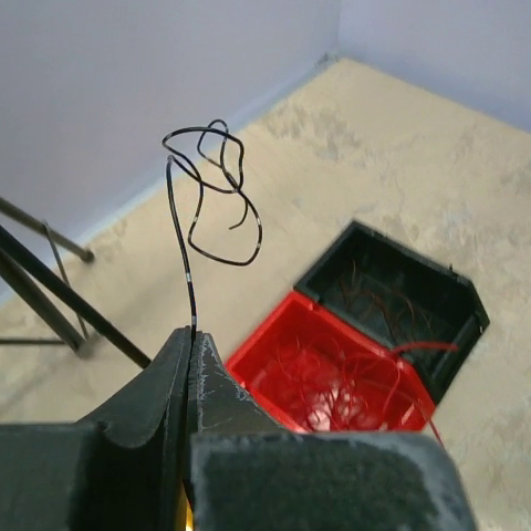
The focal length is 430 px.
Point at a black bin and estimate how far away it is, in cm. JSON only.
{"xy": [399, 298], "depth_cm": 51.8}
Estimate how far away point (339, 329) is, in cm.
43.1
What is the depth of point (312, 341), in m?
0.476
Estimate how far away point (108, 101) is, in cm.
57.5
